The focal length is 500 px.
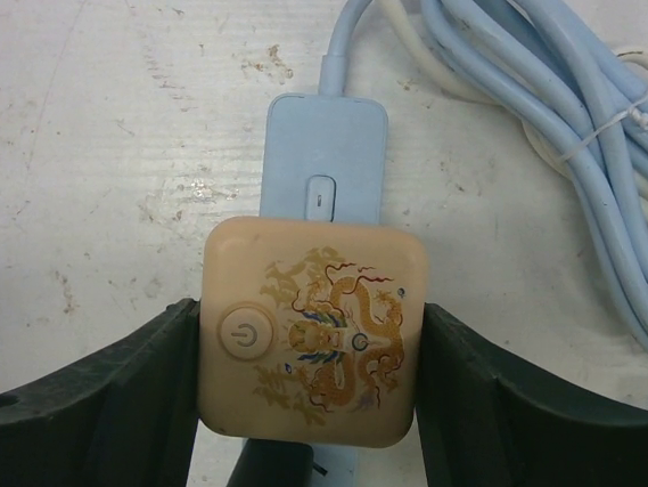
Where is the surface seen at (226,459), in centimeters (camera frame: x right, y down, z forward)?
(-4.3, 9.4, 21.3)

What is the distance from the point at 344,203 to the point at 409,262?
68mm

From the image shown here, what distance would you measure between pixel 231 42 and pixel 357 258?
5.08 inches

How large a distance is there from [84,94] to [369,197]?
12.9 centimetres

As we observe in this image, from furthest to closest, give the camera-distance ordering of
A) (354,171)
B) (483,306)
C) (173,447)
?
(483,306) → (354,171) → (173,447)

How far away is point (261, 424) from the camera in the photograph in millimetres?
123

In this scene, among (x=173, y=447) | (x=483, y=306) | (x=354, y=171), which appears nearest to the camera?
(x=173, y=447)

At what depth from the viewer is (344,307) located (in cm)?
12.2

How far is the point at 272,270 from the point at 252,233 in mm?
11

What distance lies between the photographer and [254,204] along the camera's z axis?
0.682 ft

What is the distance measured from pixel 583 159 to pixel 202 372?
5.49 inches

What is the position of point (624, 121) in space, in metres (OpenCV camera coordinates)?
(0.097, -0.039, 0.160)

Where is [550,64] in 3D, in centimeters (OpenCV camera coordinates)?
(7.6, -6.0, 16.7)

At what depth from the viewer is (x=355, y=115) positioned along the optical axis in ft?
0.604

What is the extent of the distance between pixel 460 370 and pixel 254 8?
17.1cm

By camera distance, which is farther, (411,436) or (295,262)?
(411,436)

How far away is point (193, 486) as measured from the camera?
0.215 meters

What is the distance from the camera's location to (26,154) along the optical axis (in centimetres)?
21.1

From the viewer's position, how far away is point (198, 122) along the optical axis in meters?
0.207

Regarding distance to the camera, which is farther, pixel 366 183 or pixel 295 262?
pixel 366 183

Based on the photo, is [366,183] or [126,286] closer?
[366,183]

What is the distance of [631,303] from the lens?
0.565 ft

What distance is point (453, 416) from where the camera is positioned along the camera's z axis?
10.1 centimetres
